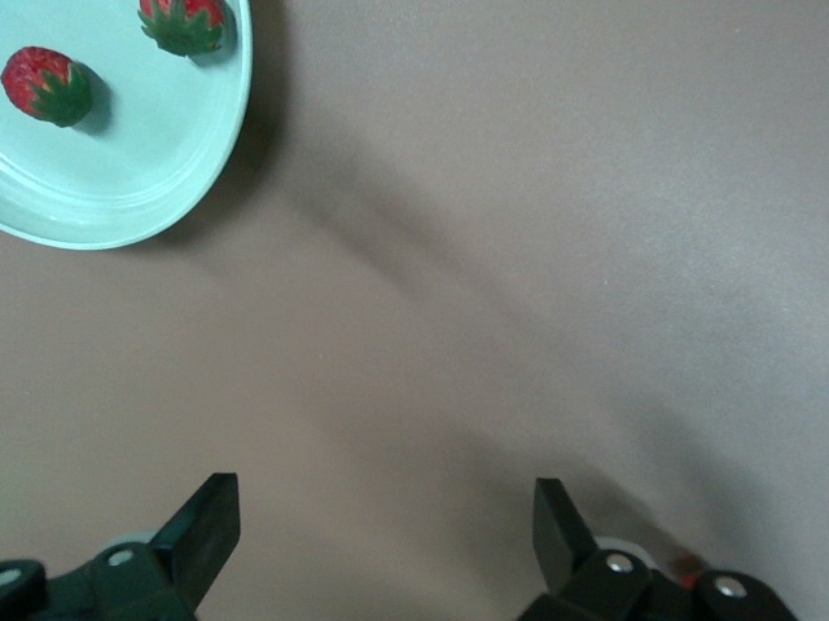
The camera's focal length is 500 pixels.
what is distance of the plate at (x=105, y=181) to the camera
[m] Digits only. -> 0.254
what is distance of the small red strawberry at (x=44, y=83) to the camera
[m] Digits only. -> 0.216
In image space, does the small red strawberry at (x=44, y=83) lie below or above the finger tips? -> above
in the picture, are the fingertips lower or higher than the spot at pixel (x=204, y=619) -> higher
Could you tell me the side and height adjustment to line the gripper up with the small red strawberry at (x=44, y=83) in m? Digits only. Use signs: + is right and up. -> [-0.152, 0.158]
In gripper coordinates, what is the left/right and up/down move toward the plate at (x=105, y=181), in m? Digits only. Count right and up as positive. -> [-0.150, 0.123]
